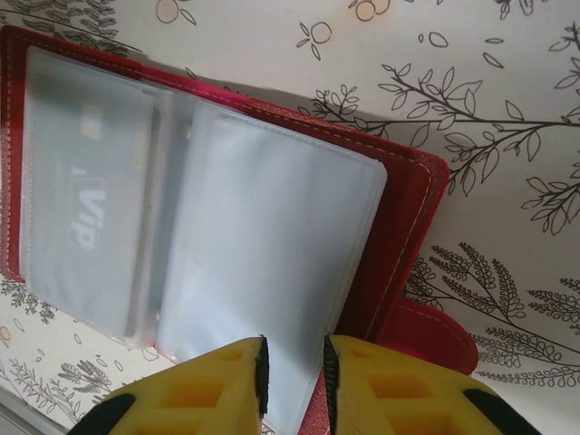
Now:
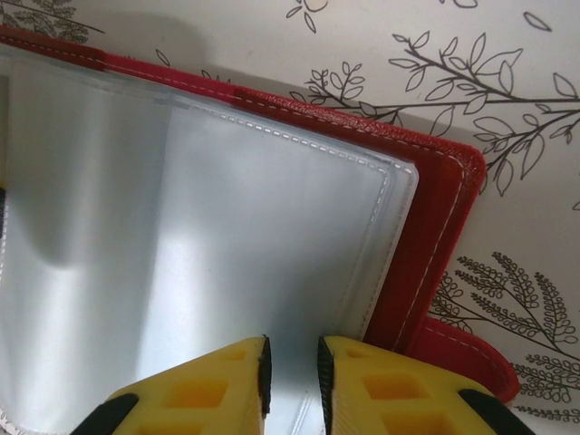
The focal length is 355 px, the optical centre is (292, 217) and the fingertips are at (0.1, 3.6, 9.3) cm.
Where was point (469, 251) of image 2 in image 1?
[441, 241]
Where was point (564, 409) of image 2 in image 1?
[515, 373]
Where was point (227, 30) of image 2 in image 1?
[246, 54]
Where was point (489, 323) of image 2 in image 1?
[456, 301]
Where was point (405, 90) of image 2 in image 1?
[391, 109]
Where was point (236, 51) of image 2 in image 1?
[253, 72]
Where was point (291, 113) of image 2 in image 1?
[292, 122]
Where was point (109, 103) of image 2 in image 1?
[141, 106]
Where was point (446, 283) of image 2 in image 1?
[422, 267]
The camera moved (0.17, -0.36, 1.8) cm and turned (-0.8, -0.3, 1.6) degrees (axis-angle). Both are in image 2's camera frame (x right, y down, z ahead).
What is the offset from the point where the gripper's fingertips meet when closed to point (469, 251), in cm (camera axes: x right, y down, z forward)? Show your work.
Same point in image 1: (441, 241)
Lens distortion: small
Without the rotation = (441, 241) rotated by (0.8, 0.3, -1.6) degrees = (444, 232)
Shift in x = 444 − 469 = -25 px
Pixels from centre = 444 − 292 = 152 px
Depth = (focal length × move right − pixels from centre × move ahead) ÷ shift = (355 × 0.17 − 152 × 1.8) ÷ (-25) = (60.35 − 273.6) ÷ (-25) = -213.25 ÷ (-25) = 8.5 cm
Right of the camera = (x − centre x) × depth ÷ focal length = (469 − 292) × 8.5 ÷ 355 = 4.2 cm
Down from the camera = (y − centre y) × depth ÷ focal length = (251 − 217) × 8.5 ÷ 355 = 0.8 cm
Offset = (right, down, depth) − fingertips = (4.2, 0.8, 8.5) − (0.1, 3.6, 9.3) = (4.1, -2.8, -0.8) cm
Between the fingers? no
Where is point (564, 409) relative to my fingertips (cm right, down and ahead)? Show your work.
Same point in image 1: (515, 373)
Lens distortion: small
Without the rotation = (515, 373) rotated by (0.8, 0.3, -1.6) degrees = (520, 361)
Shift in y = 361 − 409 = -48 px
Pixels from centre = 361 − 217 = 144 px
Depth = (focal length × move down − pixels from centre × move ahead) ÷ shift = (355 × (-0.36) − 144 × 1.8) ÷ (-48) = (-127.8 − 259.2) ÷ (-48) = -387 ÷ (-48) = 8.1 cm
Right of the camera = (x − centre x) × depth ÷ focal length = (564 − 292) × 8.1 ÷ 355 = 6.2 cm
Down from the camera = (y − centre y) × depth ÷ focal length = (409 − 217) × 8.1 ÷ 355 = 4.4 cm
Offset = (right, down, depth) − fingertips = (6.2, 4.4, 8.1) − (0.1, 3.6, 9.3) = (6.1, 0.8, -1.2) cm
Between the fingers? no
